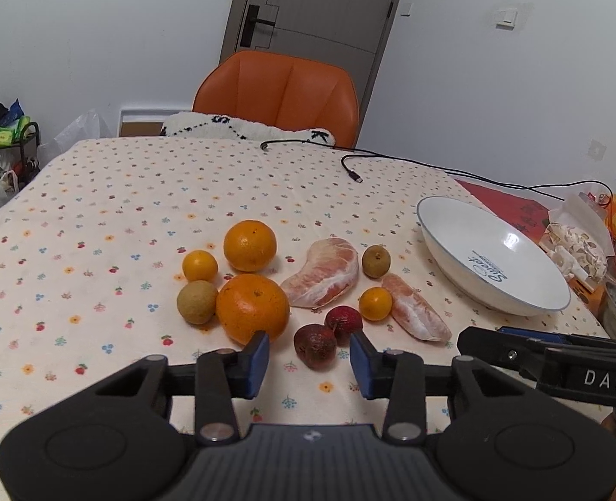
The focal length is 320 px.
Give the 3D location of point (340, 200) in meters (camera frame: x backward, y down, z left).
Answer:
(-0.380, -0.060, -0.039)

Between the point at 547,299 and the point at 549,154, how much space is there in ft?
2.608

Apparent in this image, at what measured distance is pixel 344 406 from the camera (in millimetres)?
162

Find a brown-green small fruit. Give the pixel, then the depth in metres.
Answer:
(196, 301), 0.175 metres

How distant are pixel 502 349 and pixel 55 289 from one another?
0.889ft

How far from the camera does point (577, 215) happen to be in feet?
1.293

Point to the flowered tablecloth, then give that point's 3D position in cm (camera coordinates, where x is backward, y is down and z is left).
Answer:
(99, 216), at (-24.8, -3.3, 19.1)

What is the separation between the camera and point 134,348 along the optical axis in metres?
0.158

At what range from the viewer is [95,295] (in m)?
0.179

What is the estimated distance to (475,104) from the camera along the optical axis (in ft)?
3.399

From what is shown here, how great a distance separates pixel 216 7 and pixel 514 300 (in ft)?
5.542

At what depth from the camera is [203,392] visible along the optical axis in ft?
0.244

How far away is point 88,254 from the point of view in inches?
8.13

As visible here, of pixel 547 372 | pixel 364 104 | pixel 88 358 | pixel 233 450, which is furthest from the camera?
pixel 364 104

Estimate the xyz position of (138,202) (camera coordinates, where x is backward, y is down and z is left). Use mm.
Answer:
(-281, -48, 167)

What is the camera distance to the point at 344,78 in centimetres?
83.6

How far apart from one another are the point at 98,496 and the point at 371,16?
196.9 cm

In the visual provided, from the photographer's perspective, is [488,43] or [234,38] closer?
[488,43]

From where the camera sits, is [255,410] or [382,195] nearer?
[255,410]
